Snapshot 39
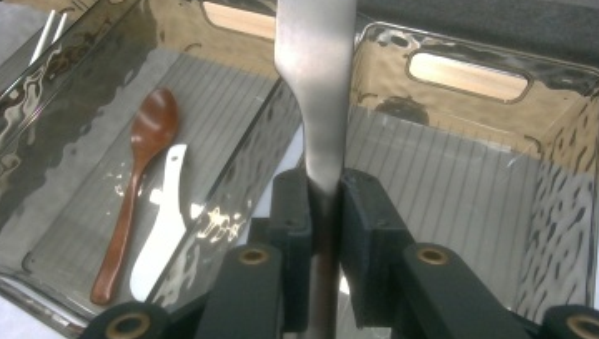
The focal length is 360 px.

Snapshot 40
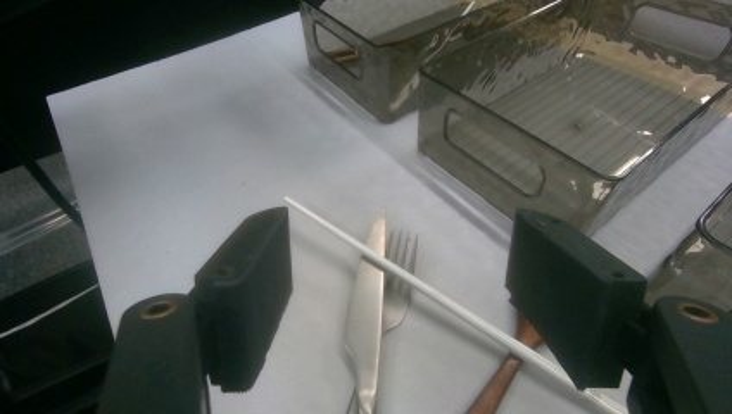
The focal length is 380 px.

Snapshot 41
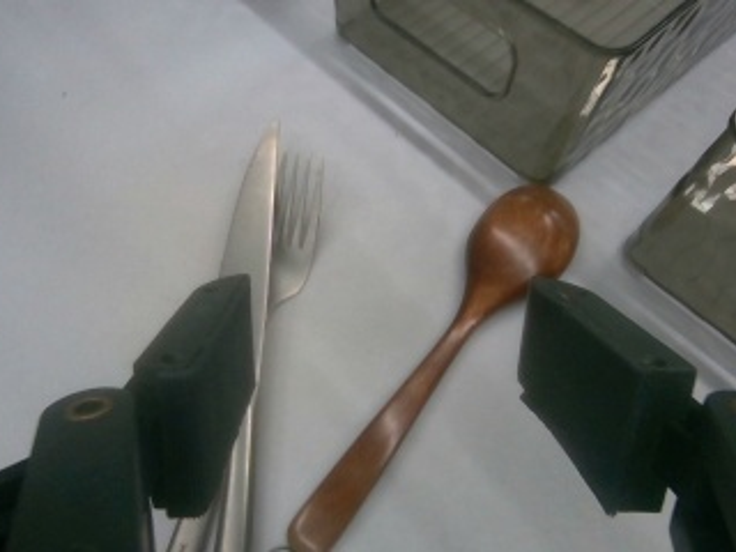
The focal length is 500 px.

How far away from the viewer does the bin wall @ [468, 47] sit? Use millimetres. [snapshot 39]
247

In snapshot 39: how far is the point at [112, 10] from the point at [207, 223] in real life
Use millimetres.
229

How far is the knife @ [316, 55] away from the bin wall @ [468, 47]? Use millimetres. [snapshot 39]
209

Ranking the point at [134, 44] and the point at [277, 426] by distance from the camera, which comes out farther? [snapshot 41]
point at [134, 44]

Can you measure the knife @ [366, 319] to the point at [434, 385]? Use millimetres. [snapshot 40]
51

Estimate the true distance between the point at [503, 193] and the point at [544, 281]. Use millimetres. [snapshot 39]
80

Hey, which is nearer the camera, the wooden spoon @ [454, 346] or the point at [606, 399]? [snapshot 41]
point at [606, 399]

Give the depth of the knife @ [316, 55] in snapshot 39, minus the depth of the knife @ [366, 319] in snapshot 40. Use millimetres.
-138

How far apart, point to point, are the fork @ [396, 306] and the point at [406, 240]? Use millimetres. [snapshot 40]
51

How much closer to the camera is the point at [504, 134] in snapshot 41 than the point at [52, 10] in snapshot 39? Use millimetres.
171

